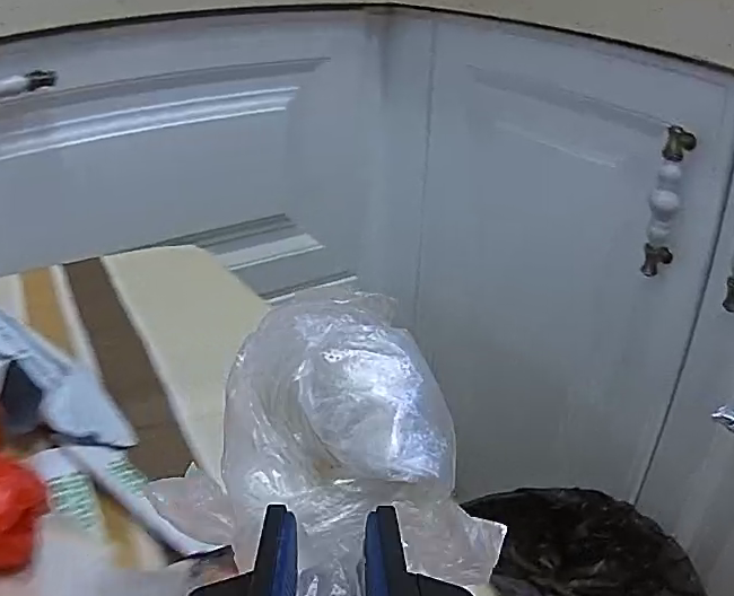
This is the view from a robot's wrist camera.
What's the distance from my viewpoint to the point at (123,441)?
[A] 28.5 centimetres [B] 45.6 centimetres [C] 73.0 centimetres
[A]
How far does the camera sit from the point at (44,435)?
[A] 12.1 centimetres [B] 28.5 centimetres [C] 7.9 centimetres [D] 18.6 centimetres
[B]
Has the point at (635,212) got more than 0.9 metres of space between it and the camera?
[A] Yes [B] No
[B]
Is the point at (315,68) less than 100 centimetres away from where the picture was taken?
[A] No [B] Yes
[B]
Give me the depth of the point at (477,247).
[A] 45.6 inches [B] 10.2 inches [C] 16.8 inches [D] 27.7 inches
[D]
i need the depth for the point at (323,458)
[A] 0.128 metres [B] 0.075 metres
[A]
